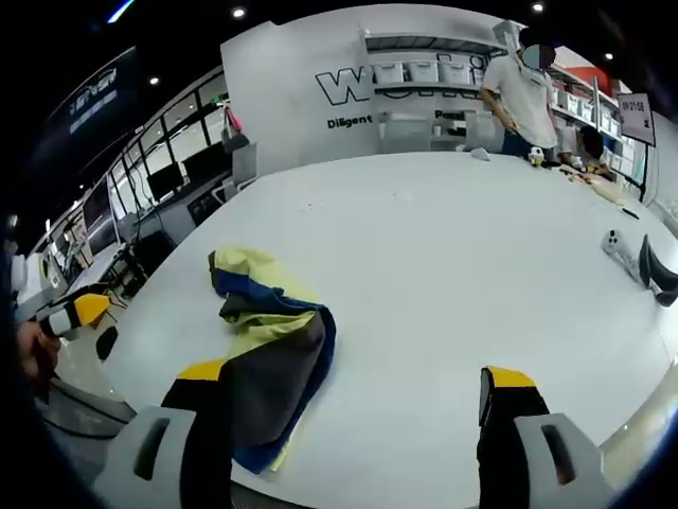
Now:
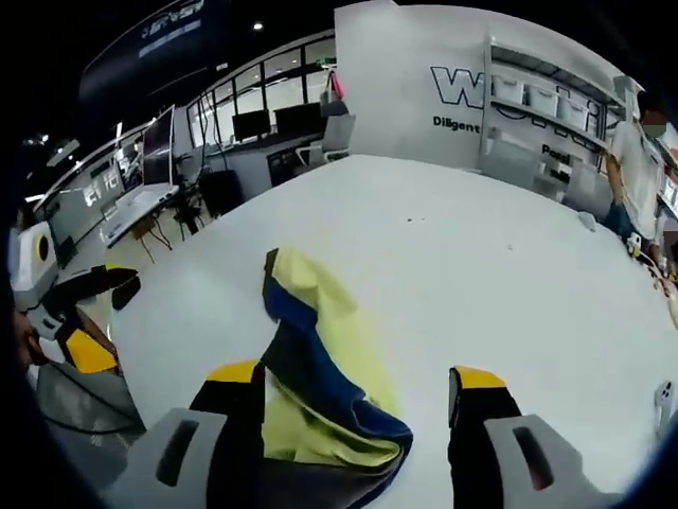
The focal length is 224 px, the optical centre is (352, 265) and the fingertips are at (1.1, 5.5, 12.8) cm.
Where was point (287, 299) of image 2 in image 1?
[229, 276]
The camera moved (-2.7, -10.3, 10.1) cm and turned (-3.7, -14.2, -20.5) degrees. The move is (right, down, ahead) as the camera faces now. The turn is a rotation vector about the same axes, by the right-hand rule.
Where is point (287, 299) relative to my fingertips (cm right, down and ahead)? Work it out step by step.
Same point in image 1: (229, 276)
Lens distortion: too large to triangulate
Depth by eye ≈ 26.9 cm
Right of the camera ≈ -8.1 cm
Down from the camera ≈ 4.2 cm
From the fingertips = (right, down, depth) - fingertips = (-8.1, 4.2, 26.9) - (1.1, 5.5, 12.8) = (-9.2, -1.3, 14.1) cm
If I closed now, would that point be between the fingertips? no
